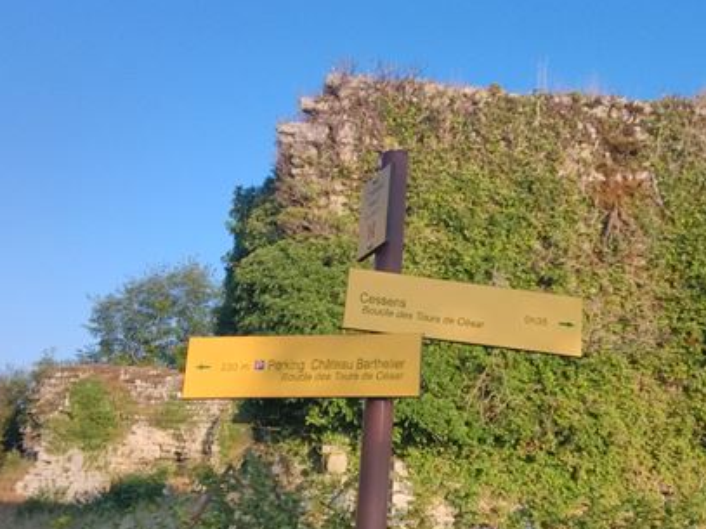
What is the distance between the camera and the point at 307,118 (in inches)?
340

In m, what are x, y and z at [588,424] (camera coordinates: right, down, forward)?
(2.02, 1.37, 7.48)

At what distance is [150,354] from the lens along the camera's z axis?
4005 centimetres

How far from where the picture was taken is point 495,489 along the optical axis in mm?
7429

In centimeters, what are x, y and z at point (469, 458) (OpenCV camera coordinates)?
(99, 166, 751)

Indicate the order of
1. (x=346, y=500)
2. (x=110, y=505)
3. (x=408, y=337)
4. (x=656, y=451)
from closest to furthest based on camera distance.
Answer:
(x=408, y=337) < (x=346, y=500) < (x=656, y=451) < (x=110, y=505)

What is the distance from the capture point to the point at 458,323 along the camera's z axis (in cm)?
273

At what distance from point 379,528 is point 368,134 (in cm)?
620

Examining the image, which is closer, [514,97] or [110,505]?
[514,97]

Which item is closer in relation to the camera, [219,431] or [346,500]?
[346,500]

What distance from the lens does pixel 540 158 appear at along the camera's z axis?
8.27 m

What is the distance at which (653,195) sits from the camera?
8.27 m

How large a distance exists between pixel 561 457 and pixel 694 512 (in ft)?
8.24

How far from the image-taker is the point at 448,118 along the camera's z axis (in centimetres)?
838

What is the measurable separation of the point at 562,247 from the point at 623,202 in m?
0.80

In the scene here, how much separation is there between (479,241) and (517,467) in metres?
2.01

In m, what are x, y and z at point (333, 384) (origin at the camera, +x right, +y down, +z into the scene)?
(-0.06, 0.36, 2.67)

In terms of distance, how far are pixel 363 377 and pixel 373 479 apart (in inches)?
11.9

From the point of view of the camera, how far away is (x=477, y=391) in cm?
756

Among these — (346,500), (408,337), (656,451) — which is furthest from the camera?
(656,451)

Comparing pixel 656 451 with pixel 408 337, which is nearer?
pixel 408 337

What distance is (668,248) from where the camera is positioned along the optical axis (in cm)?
805

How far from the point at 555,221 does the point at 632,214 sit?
77cm
